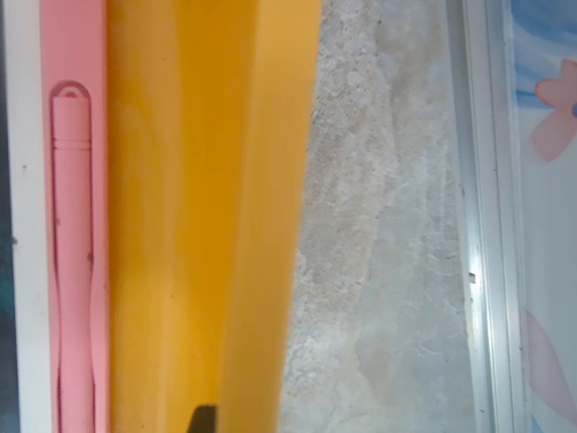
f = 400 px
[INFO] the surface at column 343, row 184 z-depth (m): 0.143
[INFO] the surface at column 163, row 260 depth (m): 0.109
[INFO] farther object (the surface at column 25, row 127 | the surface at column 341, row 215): surface at column 341, row 215
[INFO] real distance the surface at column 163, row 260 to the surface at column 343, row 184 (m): 0.067
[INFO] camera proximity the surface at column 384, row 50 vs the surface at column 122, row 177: surface at column 122, row 177
